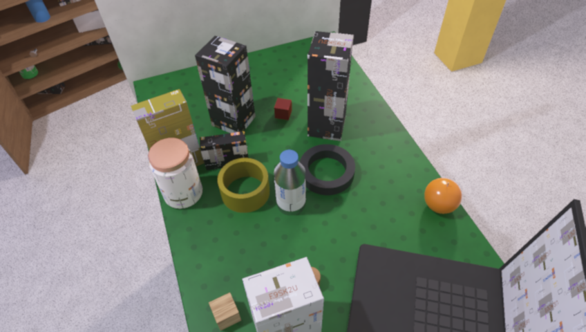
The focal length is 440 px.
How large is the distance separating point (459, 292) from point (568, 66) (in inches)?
84.51

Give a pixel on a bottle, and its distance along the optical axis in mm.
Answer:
[290, 184], 752 mm

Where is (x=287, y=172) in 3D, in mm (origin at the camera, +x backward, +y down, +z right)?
(-744, 11, -10)

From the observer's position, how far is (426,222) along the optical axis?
0.813 metres

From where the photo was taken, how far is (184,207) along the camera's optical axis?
2.744 feet

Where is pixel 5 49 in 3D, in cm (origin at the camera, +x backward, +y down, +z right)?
(-207.7, -54.4, -134.5)

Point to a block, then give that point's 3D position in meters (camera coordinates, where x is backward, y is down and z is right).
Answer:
[224,311], at (-0.683, 0.224, -0.105)

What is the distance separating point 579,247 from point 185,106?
0.623 metres

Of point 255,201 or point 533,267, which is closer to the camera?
point 533,267

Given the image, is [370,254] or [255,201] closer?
[370,254]

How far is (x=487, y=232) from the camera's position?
5.746 ft

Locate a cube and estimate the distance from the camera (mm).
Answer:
(282, 108), 959 mm

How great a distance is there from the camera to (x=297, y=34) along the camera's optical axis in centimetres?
114.6

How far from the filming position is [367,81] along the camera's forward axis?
3.457 ft

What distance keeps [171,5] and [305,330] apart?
72.9 cm

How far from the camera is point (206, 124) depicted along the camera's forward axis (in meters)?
0.981

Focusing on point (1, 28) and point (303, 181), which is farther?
point (1, 28)

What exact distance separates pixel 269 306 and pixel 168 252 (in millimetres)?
1258

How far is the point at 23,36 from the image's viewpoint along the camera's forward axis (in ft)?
6.302

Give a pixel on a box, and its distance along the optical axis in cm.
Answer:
(227, 84), 84.3 cm

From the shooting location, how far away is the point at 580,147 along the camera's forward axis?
2006mm
